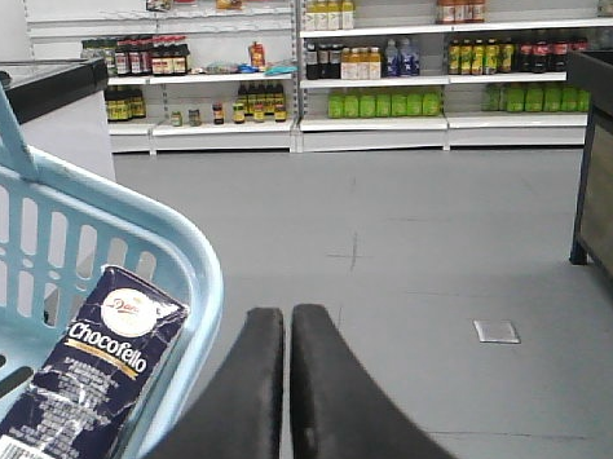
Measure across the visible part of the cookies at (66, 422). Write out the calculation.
Actual size ≈ 4.1 cm
Endpoints: (23, 392), (114, 456)
Size in the image = √((114 - 23)² + (456 - 392)²) = 111 px
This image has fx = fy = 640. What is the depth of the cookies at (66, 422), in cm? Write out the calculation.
Depth = focal length · actual size / size in the image = 640 · 4.1 / 111 = 23.6 cm
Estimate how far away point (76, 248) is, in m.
0.34
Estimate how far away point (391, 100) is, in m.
3.87
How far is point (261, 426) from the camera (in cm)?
7.7
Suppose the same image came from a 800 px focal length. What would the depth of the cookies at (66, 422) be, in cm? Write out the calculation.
Depth = focal length · actual size / size in the image = 800 · 4.1 / 111 = 29.5 cm
